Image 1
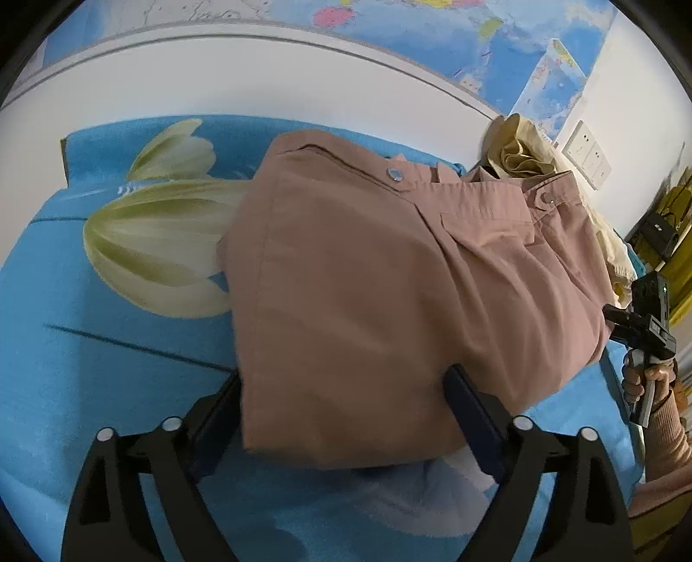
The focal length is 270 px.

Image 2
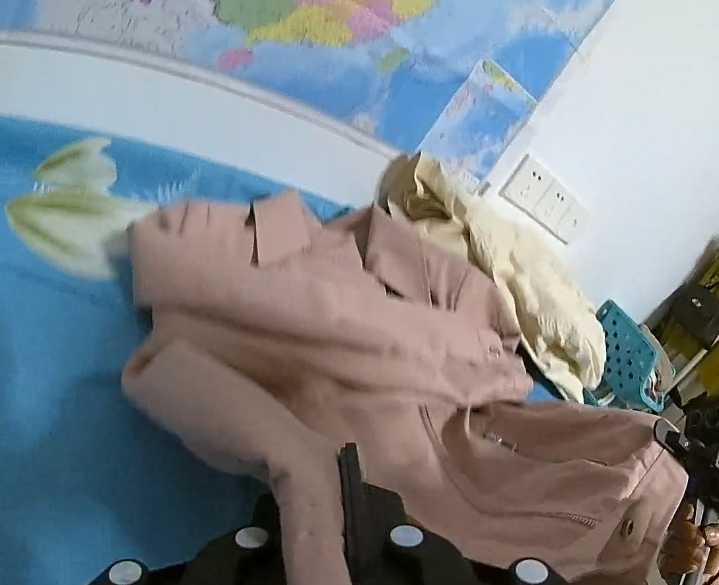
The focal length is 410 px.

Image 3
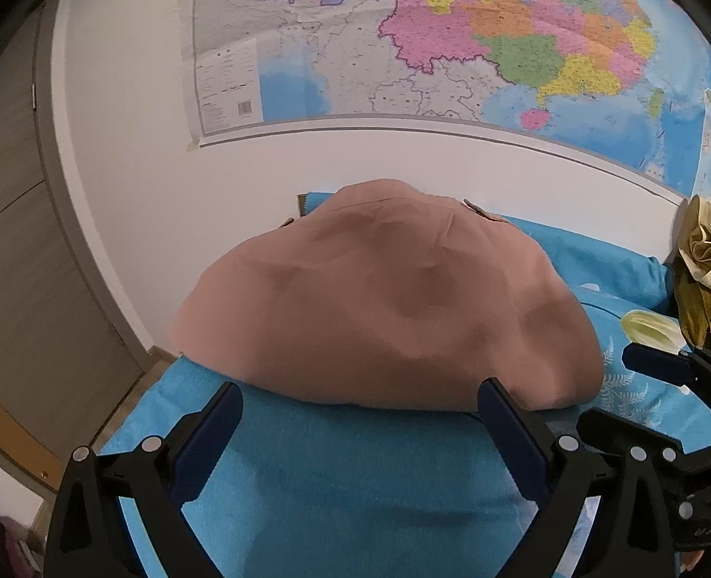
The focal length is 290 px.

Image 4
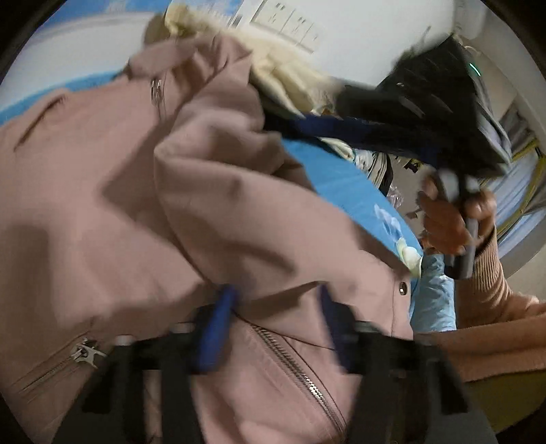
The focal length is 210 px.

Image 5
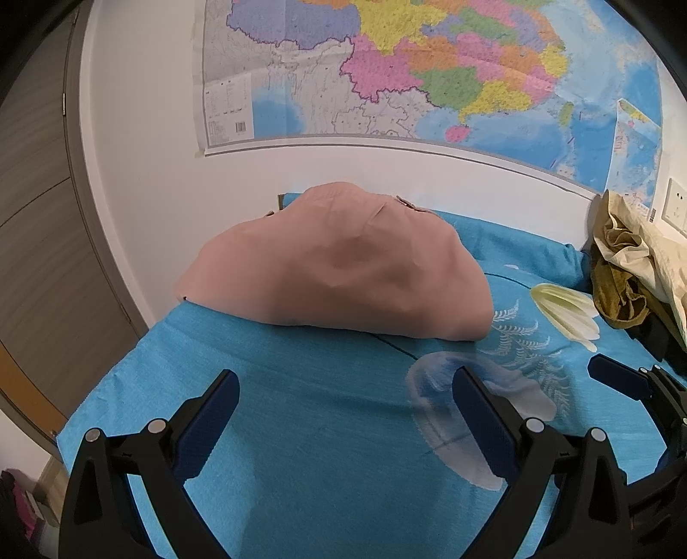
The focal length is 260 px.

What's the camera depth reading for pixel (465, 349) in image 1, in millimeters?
117
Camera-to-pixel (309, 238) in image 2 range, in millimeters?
434
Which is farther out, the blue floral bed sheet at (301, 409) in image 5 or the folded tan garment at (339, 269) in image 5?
folded tan garment
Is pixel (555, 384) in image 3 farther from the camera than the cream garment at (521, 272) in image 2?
Nope.
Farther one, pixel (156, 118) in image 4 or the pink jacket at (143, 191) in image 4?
pixel (156, 118) in image 4
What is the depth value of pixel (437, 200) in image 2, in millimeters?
540
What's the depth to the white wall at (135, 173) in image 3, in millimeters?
494
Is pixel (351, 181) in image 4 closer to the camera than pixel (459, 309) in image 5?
Nope.
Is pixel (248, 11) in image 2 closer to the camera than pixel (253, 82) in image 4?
Nope.
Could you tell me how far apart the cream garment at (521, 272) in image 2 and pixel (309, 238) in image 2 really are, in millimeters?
296
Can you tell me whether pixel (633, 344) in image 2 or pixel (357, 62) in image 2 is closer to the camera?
pixel (357, 62) in image 2
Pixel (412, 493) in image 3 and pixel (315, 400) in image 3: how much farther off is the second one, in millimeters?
44
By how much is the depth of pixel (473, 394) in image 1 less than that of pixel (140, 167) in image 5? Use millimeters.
450
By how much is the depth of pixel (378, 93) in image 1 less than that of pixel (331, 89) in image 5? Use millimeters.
88
